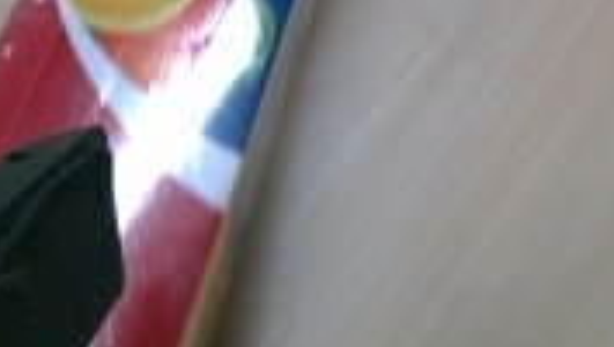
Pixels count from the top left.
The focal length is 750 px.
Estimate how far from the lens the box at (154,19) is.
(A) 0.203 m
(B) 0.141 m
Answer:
B
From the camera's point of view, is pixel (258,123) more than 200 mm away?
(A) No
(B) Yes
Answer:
A
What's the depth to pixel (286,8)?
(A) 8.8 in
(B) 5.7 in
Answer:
B
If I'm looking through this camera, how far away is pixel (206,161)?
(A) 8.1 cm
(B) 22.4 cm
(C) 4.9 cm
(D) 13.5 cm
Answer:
D
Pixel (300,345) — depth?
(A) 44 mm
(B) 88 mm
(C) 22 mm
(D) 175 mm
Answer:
D
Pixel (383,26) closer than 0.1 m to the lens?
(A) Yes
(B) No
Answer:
B
